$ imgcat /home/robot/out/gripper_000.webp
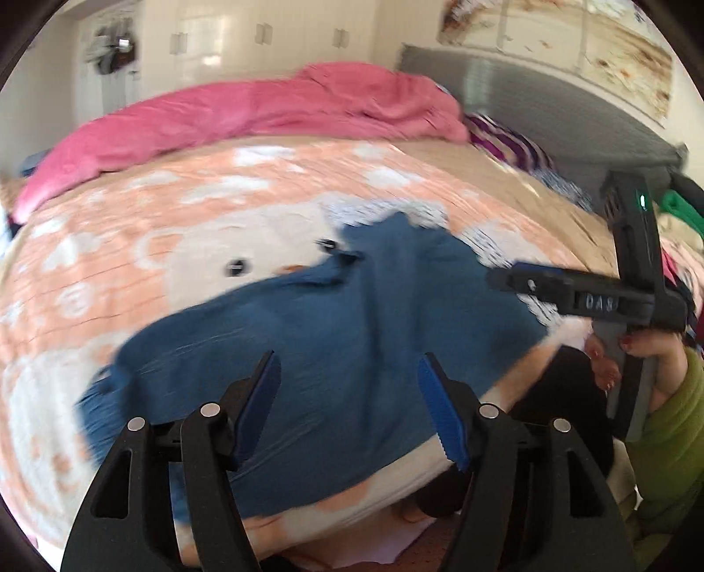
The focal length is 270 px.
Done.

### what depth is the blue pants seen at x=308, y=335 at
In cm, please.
22.1cm

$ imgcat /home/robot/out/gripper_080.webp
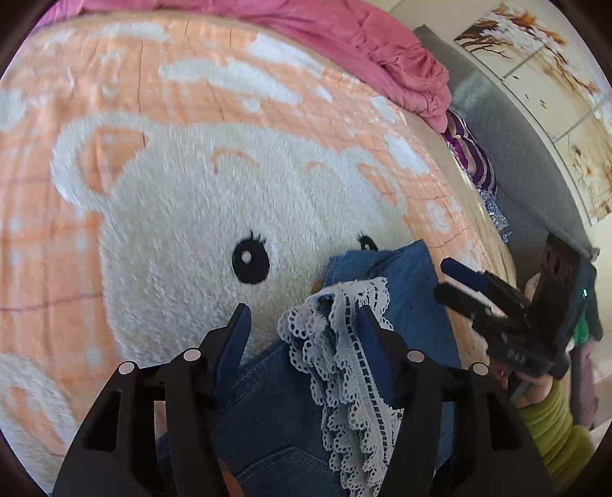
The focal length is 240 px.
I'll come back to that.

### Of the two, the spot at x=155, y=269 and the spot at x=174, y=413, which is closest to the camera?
the spot at x=174, y=413

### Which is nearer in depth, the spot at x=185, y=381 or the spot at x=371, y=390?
the spot at x=185, y=381

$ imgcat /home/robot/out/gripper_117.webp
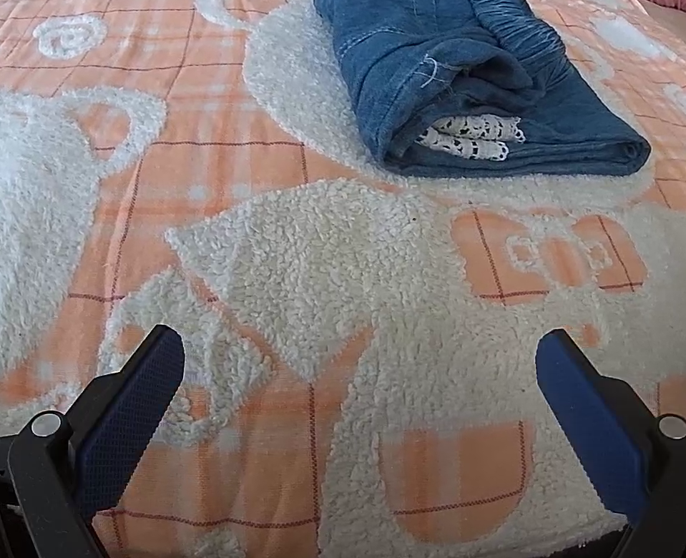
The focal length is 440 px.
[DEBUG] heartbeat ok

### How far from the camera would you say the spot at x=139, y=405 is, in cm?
8.8cm

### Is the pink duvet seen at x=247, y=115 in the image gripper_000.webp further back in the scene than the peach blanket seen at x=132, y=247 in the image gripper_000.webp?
yes

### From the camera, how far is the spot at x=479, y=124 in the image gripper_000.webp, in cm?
106.7cm

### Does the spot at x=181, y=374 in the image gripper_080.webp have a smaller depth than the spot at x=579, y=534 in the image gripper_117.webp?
yes

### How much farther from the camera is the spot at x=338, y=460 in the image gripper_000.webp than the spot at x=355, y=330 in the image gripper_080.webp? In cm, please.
4.8cm

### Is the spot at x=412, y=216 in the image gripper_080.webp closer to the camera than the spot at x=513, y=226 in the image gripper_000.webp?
yes

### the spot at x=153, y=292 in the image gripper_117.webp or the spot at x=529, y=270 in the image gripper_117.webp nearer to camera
the spot at x=153, y=292 in the image gripper_117.webp

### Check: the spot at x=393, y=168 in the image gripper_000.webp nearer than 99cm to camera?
yes

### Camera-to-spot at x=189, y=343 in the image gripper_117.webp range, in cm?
14.7cm

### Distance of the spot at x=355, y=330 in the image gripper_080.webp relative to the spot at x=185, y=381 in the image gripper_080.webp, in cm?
8.1cm

